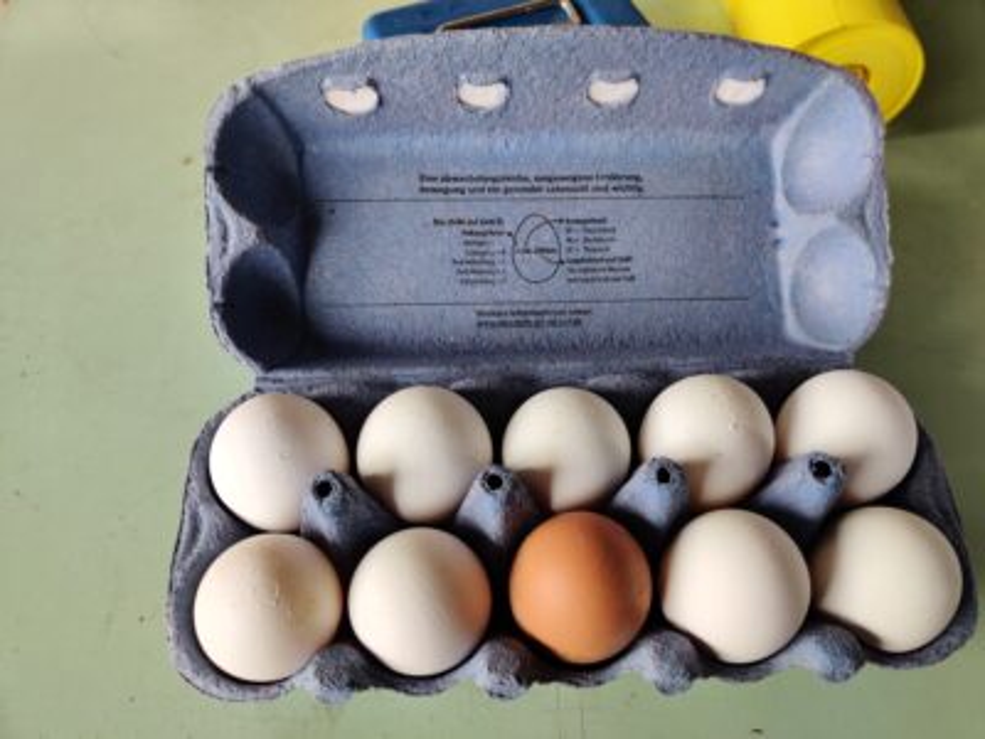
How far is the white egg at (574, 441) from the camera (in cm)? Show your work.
Endpoints: (502, 449), (631, 449)
True size ≈ 4.4 cm
Size in the image = 631 − 502 = 129 px
Focal length ≈ 770 px
Depth = focal length × true size ÷ size in the image = 770 × 4.4 ÷ 129 = 26.3 cm
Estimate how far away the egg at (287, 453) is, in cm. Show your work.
Endpoints: (208, 461), (349, 461)
True size ≈ 4.8 cm
Size in the image = 349 − 208 = 141 px
Depth = focal length × true size ÷ size in the image = 770 × 4.8 ÷ 141 = 26.2 cm
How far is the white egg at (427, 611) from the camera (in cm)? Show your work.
Endpoints: (418, 527), (418, 677)
True size ≈ 4.6 cm
Size in the image = 677 − 527 = 150 px
Depth = focal length × true size ÷ size in the image = 770 × 4.6 ÷ 150 = 23.6 cm
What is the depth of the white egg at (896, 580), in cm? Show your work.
Endpoints: (811, 579), (964, 579)
True size ≈ 4.7 cm
Size in the image = 964 − 811 = 153 px
Depth = focal length × true size ÷ size in the image = 770 × 4.7 ÷ 153 = 23.7 cm
